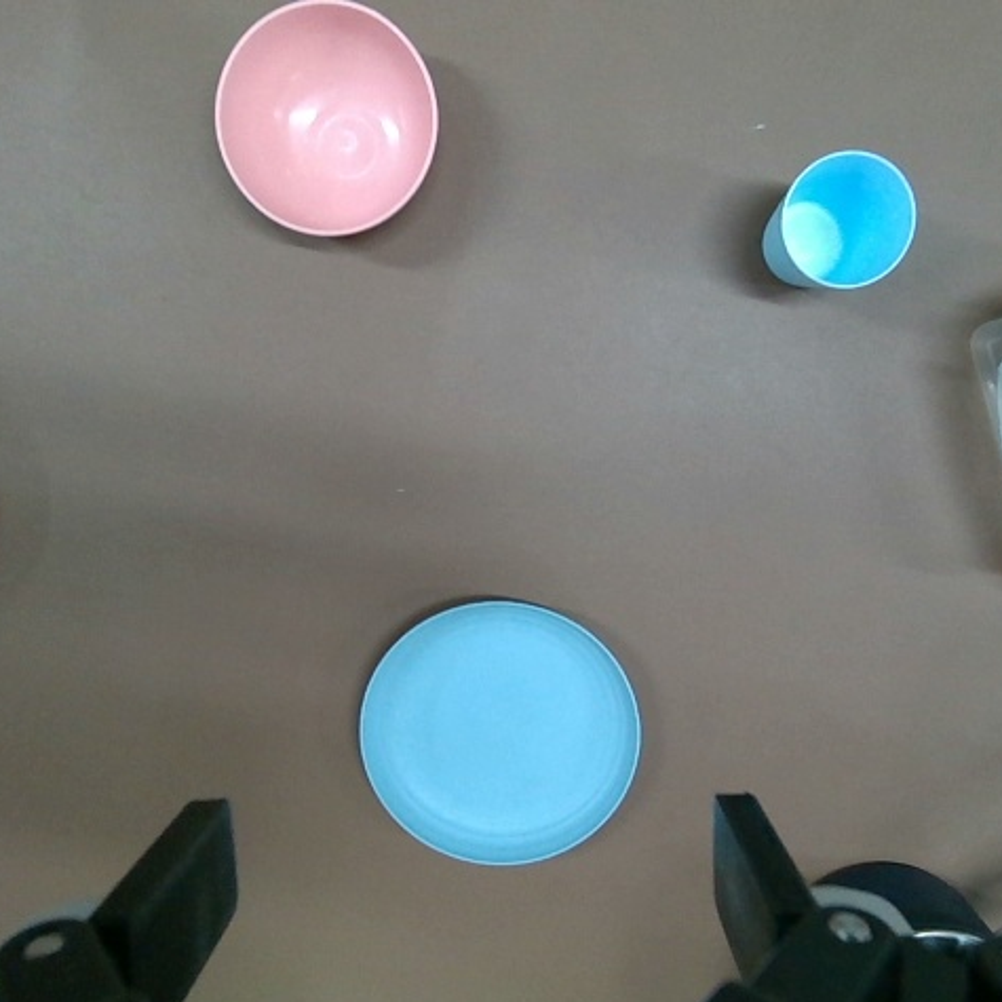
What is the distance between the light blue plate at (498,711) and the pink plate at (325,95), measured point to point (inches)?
17.2 inches

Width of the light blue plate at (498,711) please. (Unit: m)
0.203 metres

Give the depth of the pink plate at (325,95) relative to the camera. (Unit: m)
0.523 metres

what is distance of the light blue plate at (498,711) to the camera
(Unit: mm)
601 millimetres

